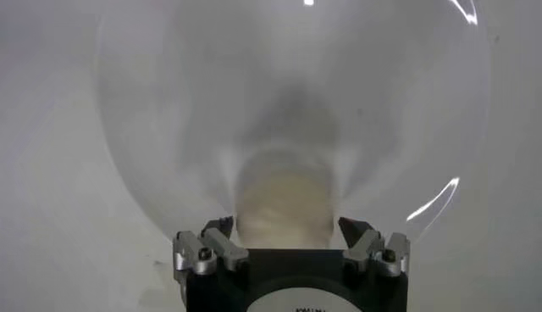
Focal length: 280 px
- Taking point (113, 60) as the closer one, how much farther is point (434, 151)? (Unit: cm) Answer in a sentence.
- Relative to point (113, 60), point (434, 151) is further back by 5.4 centimeters.
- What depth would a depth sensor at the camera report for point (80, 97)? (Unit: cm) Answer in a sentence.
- Point (80, 97) appears at a camera distance of 22.5 centimeters.
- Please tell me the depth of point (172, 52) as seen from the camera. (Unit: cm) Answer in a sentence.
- The photo places point (172, 52) at a depth of 21.8 centimeters.
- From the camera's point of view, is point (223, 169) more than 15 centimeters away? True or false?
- True.
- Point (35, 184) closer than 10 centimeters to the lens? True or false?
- False.
